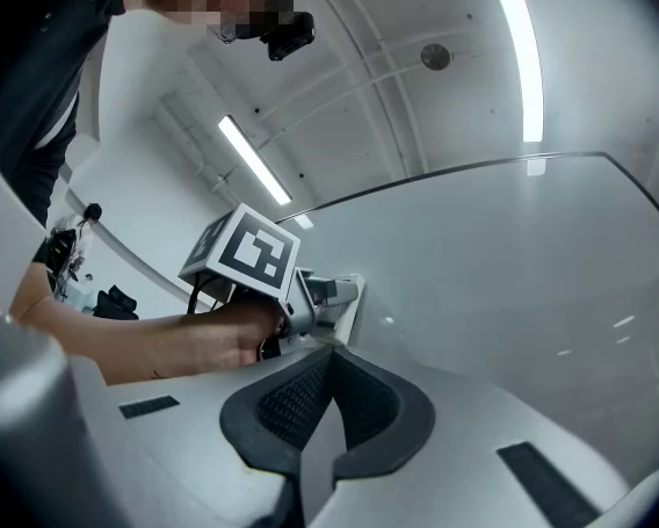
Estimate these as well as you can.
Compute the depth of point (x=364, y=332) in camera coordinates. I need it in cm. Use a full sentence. Point (x=364, y=332) has a depth from the camera of 23.9 cm.
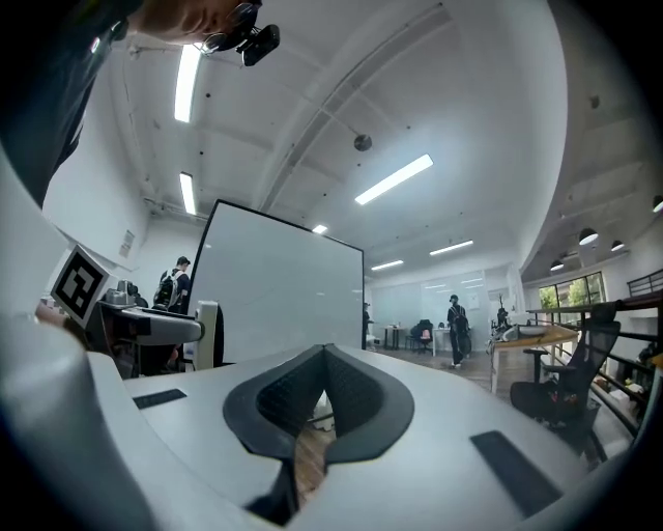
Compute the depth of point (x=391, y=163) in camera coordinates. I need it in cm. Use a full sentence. Point (x=391, y=163) has a depth from the camera of 248.7 cm.
